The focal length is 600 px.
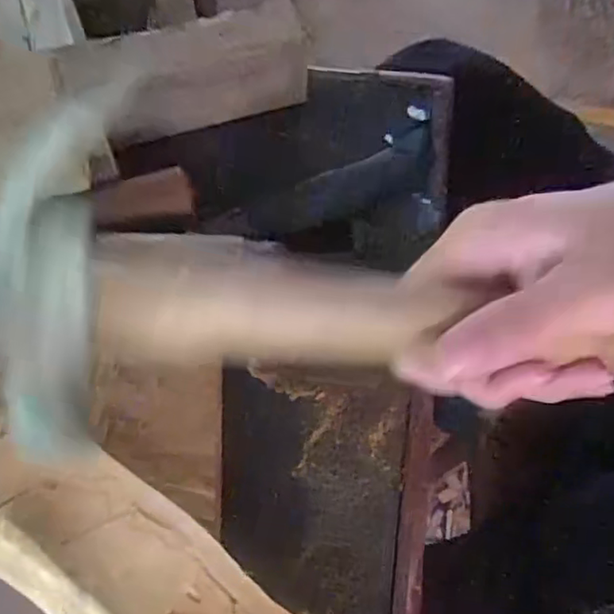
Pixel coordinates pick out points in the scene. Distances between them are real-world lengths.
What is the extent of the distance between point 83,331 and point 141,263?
0.092 feet

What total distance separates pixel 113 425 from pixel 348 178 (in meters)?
0.190

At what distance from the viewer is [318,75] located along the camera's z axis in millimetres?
417

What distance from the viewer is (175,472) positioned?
0.268 m

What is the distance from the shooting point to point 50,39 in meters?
0.385

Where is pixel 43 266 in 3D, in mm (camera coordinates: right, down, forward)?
(-76, -11, 176)

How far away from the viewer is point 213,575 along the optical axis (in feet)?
0.674

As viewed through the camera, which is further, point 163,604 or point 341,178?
point 341,178

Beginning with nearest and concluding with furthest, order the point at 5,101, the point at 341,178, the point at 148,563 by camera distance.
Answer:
1. the point at 148,563
2. the point at 5,101
3. the point at 341,178

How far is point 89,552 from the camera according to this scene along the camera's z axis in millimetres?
198

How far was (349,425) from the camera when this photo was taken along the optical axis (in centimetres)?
30.1

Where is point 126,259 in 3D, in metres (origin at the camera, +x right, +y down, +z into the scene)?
(-0.055, -0.014, 0.186)

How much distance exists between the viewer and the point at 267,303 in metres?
0.203

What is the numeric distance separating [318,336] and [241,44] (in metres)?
0.226

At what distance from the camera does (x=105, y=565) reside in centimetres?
19.6

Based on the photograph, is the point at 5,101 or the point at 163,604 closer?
the point at 163,604

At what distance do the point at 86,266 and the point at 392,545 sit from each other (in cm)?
20.5

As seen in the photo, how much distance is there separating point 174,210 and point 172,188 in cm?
1.2

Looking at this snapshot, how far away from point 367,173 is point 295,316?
0.568 ft

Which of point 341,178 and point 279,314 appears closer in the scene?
point 279,314

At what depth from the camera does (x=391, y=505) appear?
0.977 feet

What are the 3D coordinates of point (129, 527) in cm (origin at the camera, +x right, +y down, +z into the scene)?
(-6.5, 8.1, 21.1)

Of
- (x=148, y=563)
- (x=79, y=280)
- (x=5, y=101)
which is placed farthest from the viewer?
(x=5, y=101)
